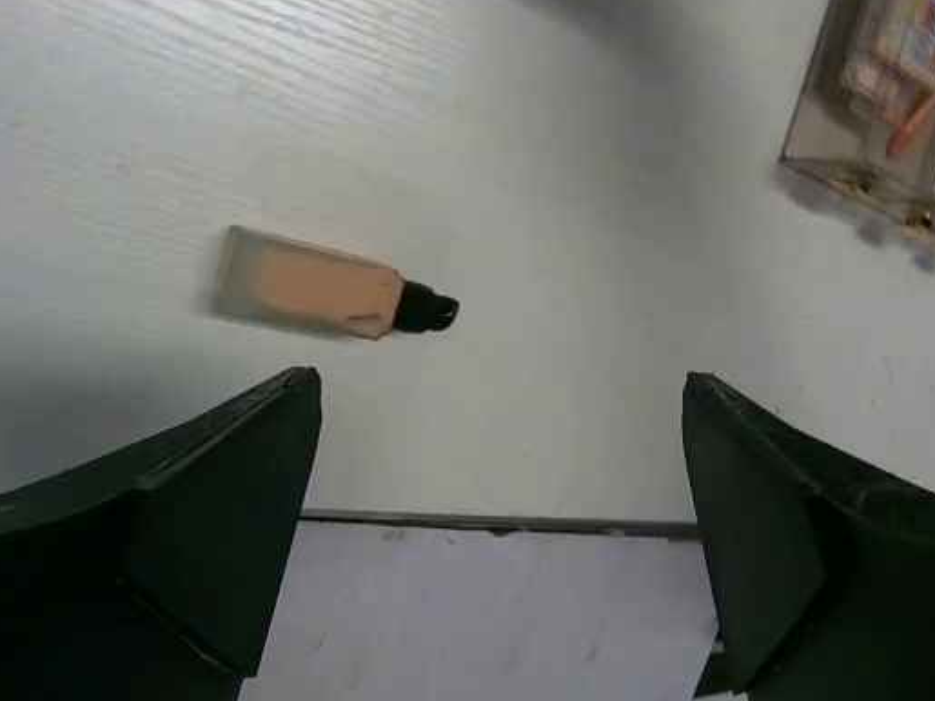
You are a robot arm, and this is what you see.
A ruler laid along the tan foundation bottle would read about 3.9 in.
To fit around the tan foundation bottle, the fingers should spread 1.3 in.
